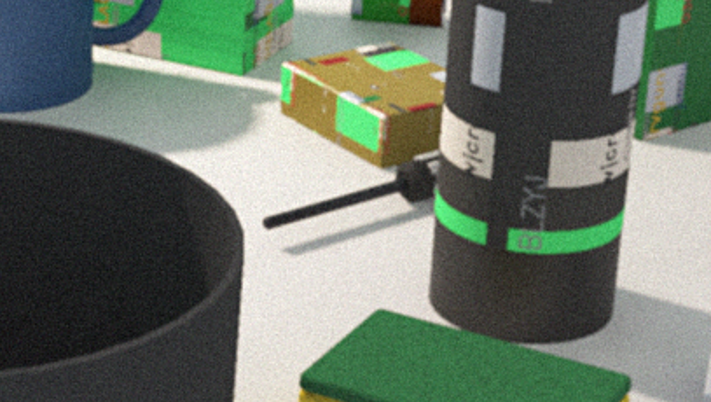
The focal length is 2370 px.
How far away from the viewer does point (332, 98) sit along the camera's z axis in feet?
3.70

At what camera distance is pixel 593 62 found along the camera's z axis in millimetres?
907

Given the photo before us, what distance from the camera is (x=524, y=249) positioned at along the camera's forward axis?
3.068ft

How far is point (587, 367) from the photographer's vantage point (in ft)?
2.85

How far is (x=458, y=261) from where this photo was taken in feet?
3.12

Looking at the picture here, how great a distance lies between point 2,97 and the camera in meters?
1.14

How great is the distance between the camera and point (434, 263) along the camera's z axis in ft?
3.19

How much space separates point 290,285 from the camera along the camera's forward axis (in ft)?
3.24
